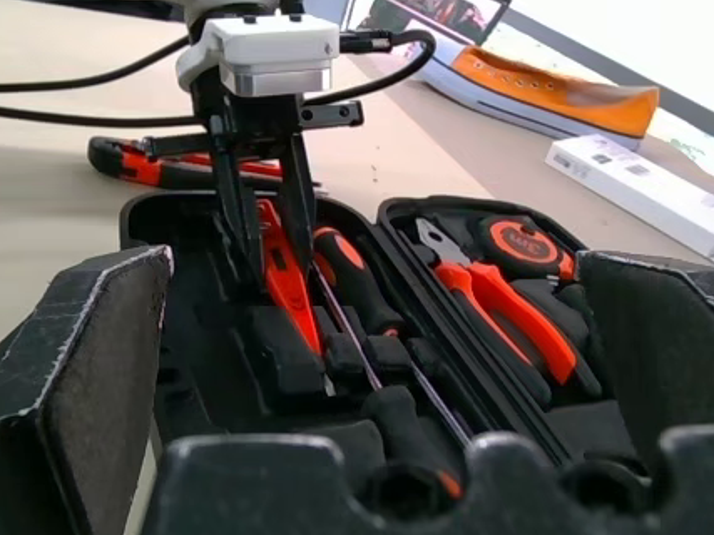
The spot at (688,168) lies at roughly 0.795 m from the camera.
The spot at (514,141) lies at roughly 0.693 m from the camera.
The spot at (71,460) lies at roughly 0.062 m from the camera.
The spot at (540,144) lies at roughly 0.700 m from the camera.
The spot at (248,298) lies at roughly 0.320 m from the camera.
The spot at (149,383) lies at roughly 0.090 m from the camera.
